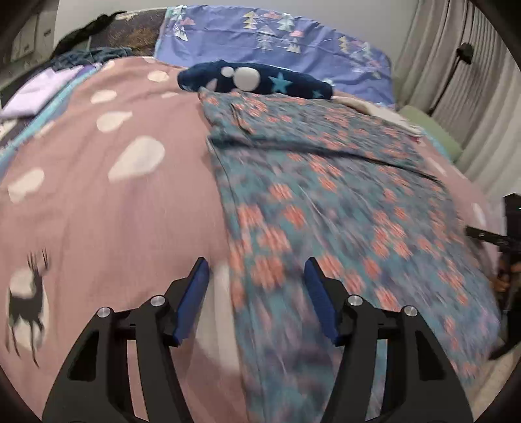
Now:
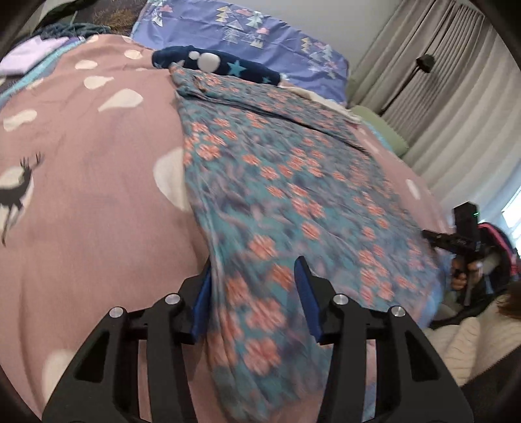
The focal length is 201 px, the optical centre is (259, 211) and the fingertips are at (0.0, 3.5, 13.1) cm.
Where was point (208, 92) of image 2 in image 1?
[253, 133]
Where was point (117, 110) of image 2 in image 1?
[130, 183]
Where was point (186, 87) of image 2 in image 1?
[222, 129]
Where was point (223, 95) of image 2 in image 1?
[275, 135]
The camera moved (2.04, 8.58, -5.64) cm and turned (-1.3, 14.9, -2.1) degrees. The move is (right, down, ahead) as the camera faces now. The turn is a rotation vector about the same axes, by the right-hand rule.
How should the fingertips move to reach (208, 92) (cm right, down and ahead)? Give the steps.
Same point in image 1: (253, 133)
Lens distortion: too large to triangulate
Depth by eye ~ 25.2 cm
Right of the camera ~ -7.5 cm
Down from the camera ~ -17.5 cm
From the fingertips = (right, down, depth) - fingertips = (-7.5, -17.5, 25.2) - (0.0, 3.5, 13.1) = (-7.5, -21.0, 12.1) cm
Is that point where the fingertips would close? no
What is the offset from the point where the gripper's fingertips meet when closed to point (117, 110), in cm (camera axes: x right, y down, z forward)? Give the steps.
Same point in image 1: (130, 183)
Lens distortion: too large to triangulate
Depth by eye ~ 17.4 cm
Right of the camera ~ -17.1 cm
Down from the camera ~ -12.1 cm
From the fingertips = (right, down, depth) - fingertips = (-17.1, -12.1, 17.4) - (0.0, 3.5, 13.1) = (-17.1, -15.6, 4.3) cm
Is that point where the fingertips would close? no
